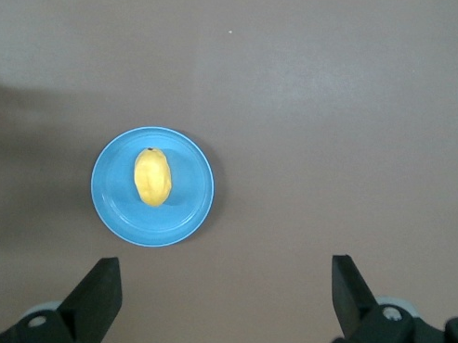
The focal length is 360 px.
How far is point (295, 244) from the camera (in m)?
0.616
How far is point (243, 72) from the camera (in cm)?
59.5
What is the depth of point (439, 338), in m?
0.099
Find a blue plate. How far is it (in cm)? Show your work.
Pixel: (146, 225)
Opposite edges: (91, 186), (213, 186)
Span in the image = 213 − 91 = 122 px
Physical span ≈ 19.6 cm
Depth = focal length × physical span ÷ span in the image = 360 × 19.6 ÷ 122 = 57.8 cm
